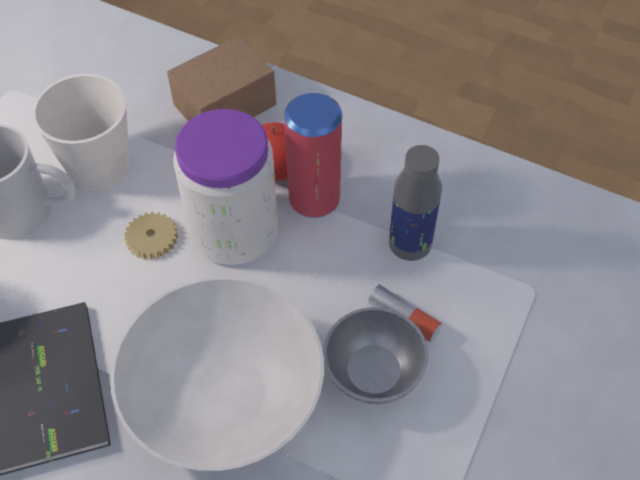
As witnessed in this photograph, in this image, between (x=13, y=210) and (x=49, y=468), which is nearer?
(x=49, y=468)

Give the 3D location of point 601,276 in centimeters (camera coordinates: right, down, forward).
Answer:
(27.4, 3.6, 87.2)

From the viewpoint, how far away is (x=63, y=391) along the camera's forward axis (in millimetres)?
793

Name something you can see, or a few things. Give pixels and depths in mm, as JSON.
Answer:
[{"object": "bottle", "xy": [415, 204], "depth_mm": 804}, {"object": "bowl", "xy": [375, 355], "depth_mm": 819}]

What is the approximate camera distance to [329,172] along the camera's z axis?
852 mm

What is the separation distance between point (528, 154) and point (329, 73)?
0.544 meters

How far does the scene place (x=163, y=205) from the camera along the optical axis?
3.019 feet

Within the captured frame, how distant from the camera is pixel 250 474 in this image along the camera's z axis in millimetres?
763

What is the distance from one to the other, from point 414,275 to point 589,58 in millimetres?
1641

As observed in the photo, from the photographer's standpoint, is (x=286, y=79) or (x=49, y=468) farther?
(x=286, y=79)

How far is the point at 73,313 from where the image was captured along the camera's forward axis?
837 mm

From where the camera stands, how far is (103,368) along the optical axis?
81.7 cm

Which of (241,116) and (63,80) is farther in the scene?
(63,80)

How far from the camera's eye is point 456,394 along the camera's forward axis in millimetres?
802

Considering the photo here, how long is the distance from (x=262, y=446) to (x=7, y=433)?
0.728ft

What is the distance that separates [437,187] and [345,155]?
0.588ft

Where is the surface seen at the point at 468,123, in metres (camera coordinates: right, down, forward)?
(0.363, -0.285, 2.189)

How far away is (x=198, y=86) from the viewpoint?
0.941m
